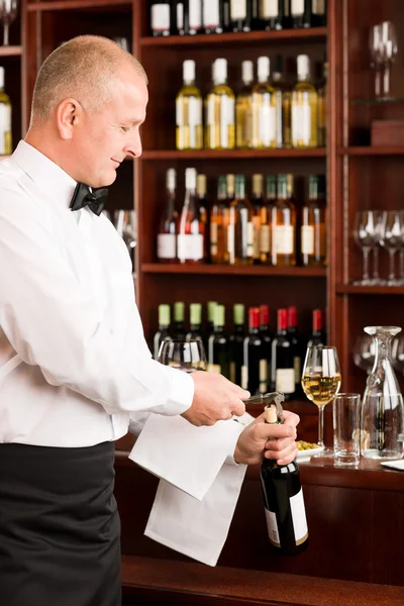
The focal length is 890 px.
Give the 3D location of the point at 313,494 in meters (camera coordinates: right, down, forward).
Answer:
(0.23, 0.39, 1.83)

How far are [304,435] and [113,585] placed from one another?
0.69 metres

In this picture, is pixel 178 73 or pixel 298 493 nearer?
pixel 298 493

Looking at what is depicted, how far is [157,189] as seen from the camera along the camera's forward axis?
12.3 ft

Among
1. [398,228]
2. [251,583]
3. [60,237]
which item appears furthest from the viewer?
[398,228]

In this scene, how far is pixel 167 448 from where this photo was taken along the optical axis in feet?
5.79

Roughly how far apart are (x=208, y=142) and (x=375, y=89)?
679mm

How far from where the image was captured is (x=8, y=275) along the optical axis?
1.40 metres

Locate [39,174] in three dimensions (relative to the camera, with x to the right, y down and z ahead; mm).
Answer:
(-284, -225, 1560)

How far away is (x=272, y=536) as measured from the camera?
1.70 m

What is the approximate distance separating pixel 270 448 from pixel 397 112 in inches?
85.6

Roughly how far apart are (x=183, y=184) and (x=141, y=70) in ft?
7.32

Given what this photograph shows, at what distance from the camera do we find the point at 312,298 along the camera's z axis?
3.71 meters

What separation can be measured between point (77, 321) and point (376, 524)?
0.79 m

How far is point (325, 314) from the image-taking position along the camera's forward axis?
3701 millimetres

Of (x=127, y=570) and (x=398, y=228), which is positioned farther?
(x=398, y=228)

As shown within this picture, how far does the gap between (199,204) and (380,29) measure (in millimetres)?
992

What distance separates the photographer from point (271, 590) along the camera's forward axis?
1766 mm

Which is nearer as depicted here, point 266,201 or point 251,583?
point 251,583

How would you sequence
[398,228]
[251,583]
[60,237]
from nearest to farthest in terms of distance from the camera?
[60,237] < [251,583] < [398,228]

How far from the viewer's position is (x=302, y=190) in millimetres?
3662

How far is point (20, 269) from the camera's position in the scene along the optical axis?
4.60 feet

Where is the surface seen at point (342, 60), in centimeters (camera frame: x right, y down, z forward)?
(52, -90, 331)
